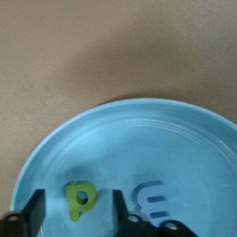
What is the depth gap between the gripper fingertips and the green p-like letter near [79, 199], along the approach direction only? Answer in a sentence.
Only counting the approach direction, the green p-like letter near [79, 199] is forward of the fingertip plane by 0.6 cm.
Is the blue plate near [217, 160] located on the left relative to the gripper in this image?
No.
